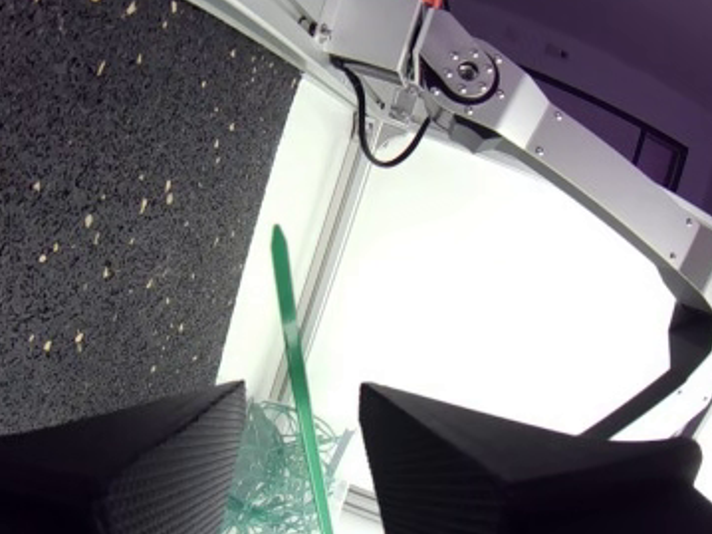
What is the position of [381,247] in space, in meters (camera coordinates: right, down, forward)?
(0.043, -0.033, 0.751)

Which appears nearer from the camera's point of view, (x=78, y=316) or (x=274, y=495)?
(x=78, y=316)

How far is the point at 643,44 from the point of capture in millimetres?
1950

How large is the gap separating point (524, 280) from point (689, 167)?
2.64 metres

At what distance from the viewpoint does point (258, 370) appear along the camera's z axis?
0.63 meters

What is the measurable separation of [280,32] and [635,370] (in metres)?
0.81

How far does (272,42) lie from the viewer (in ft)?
0.81

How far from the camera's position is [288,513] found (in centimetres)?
44.0

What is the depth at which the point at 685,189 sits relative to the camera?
2.39m

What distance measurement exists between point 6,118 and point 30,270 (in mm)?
60

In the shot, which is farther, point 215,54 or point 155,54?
point 215,54

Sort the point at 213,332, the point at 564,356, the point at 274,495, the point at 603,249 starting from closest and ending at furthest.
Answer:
the point at 213,332 → the point at 274,495 → the point at 603,249 → the point at 564,356

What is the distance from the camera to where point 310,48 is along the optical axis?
0.26 metres

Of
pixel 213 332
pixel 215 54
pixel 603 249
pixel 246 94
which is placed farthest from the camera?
pixel 603 249

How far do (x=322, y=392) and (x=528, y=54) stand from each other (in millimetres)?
2484

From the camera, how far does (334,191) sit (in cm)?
69.7

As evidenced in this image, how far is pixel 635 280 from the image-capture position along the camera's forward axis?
68.2cm

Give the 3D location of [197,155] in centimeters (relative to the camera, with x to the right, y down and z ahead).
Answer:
(-8.6, -6.1, 23.1)

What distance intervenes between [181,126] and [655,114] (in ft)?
10.15

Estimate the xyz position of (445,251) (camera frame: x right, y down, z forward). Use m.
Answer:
(0.147, -0.026, 0.734)

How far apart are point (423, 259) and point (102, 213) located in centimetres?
61.6

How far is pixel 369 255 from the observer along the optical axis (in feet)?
2.48

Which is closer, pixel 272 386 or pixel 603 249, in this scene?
pixel 603 249
